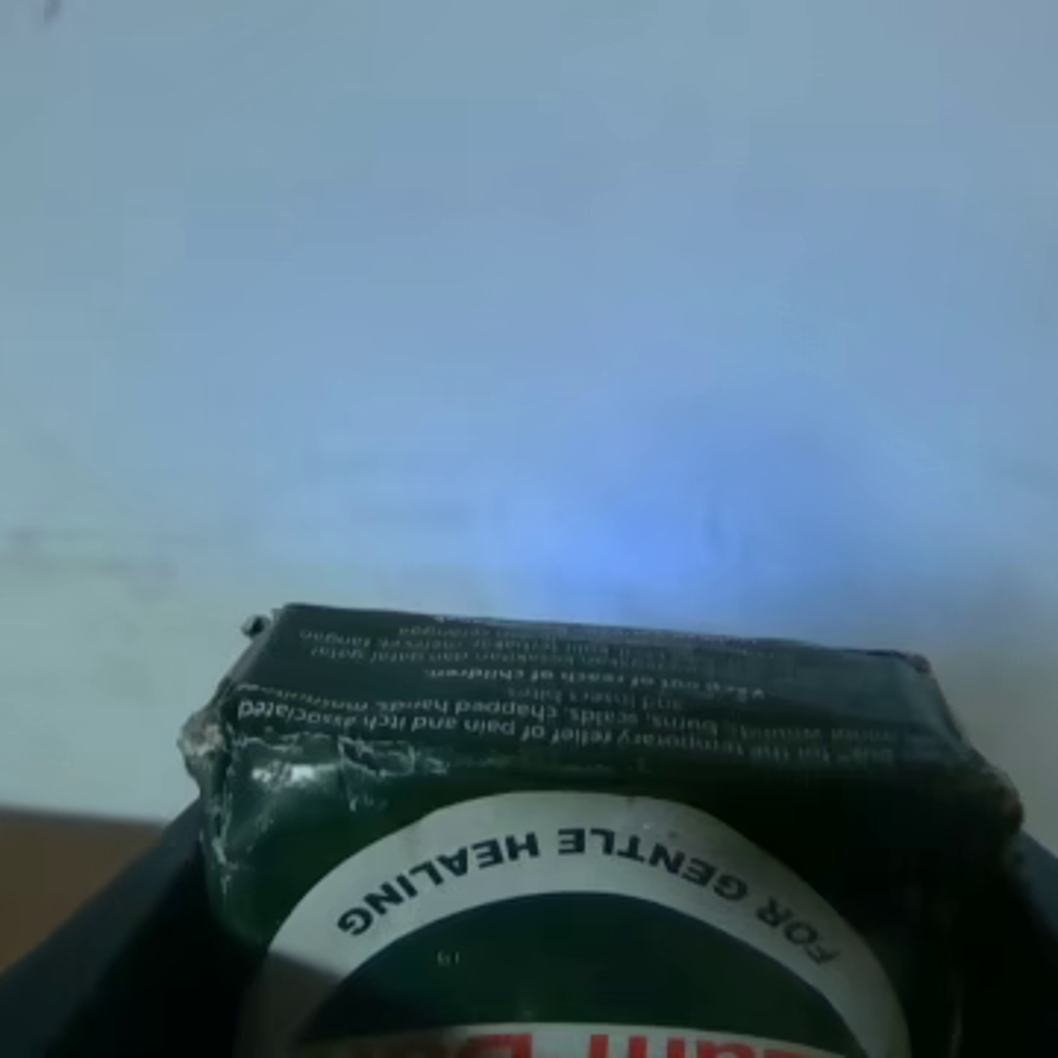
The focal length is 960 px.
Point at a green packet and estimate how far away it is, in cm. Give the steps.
Location: (598, 841)
Opposite edges: (207, 831), (1015, 831)
Size in pixels = 1015 - 207 = 808 px
True size: about 6.2 cm
Depth = focal length * true size / size in pixels = 960 * 6.2 / 808 = 7.4 cm
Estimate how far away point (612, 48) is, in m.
0.160
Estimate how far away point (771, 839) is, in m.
0.069
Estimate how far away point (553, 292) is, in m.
0.193
